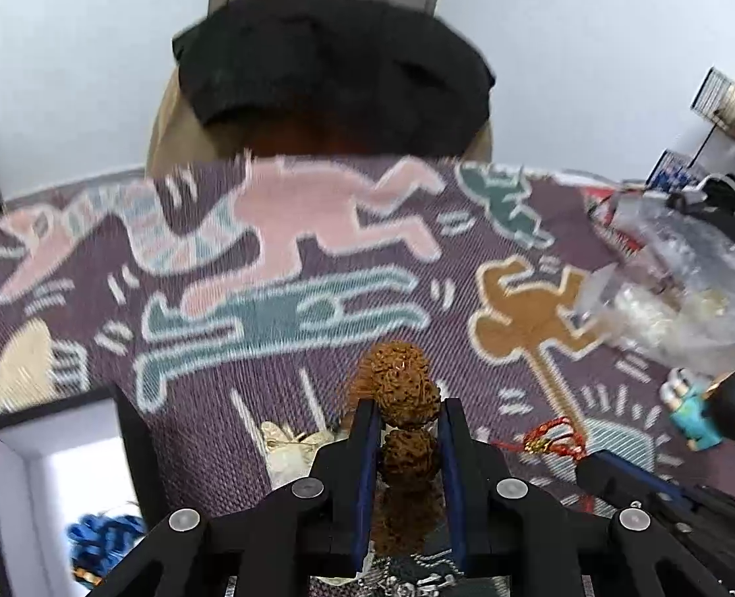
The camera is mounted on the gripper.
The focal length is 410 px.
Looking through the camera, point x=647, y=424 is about 275 millimeters away.
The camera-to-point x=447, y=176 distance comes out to 414 millimeters.
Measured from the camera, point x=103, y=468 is 194 millimeters away.
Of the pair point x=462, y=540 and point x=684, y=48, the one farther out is point x=684, y=48.
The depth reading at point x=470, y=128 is 542 millimeters.
